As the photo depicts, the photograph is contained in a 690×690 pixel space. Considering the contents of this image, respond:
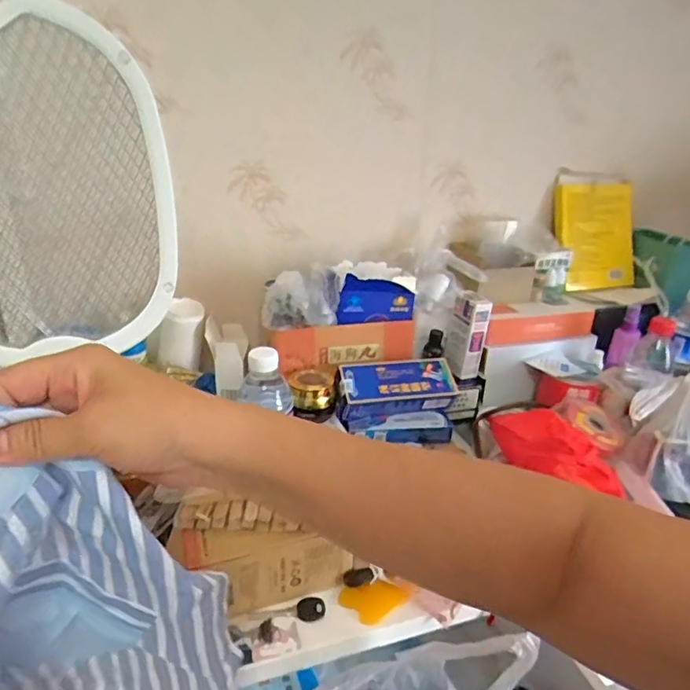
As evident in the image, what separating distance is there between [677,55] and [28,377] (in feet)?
2.518

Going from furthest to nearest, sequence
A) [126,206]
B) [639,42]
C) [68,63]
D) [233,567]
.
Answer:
[639,42] → [233,567] → [126,206] → [68,63]

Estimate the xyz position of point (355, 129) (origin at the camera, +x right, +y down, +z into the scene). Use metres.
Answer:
(0.016, -0.325, 0.783)

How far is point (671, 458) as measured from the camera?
62.4 cm

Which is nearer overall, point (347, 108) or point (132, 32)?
point (132, 32)

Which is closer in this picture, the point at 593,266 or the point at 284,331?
the point at 284,331

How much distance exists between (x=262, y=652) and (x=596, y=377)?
0.552 m

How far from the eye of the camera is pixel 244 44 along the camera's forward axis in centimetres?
66.1

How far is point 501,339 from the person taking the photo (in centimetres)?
78.3

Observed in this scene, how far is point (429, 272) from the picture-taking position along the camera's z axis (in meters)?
0.791

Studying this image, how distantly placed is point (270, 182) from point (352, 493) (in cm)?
54.3

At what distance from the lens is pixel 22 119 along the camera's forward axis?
1.276 ft

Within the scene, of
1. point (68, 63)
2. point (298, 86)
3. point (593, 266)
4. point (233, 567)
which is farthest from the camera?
point (593, 266)

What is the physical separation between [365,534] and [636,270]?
0.777m

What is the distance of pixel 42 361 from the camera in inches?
10.49

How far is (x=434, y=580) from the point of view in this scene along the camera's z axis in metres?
0.314

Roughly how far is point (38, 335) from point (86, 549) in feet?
0.763

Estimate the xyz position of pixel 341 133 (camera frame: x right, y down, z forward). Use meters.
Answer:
(-0.005, -0.313, 0.769)

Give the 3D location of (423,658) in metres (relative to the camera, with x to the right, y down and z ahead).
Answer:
(0.069, 0.275, 0.455)

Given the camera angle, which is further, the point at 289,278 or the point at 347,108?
the point at 347,108

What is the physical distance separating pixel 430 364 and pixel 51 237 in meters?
0.470

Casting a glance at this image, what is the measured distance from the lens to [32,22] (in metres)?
0.369

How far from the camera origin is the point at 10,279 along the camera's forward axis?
42.8 centimetres
